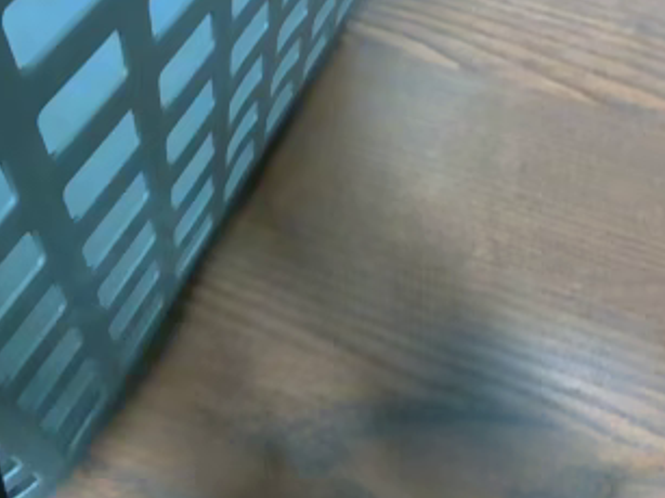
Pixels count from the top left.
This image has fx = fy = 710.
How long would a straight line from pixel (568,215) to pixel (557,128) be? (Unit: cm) 5.3 cm
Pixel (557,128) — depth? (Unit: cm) 35.6 cm
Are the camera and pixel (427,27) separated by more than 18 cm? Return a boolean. true
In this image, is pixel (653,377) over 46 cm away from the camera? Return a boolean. false
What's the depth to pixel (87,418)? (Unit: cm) 24.5 cm
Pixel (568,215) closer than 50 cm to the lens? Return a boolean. true
